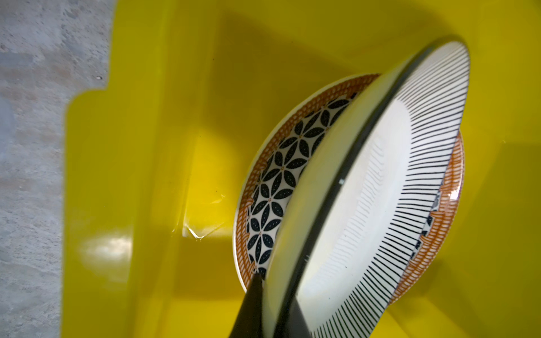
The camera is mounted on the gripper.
the plastic bin near column 137, row 189 offset from gripper (L/R)	34 mm to the left
depth reading for the plastic bin near column 137, row 189	50 mm
TCP vertical move in camera frame for the plastic bin near column 137, row 189	Up
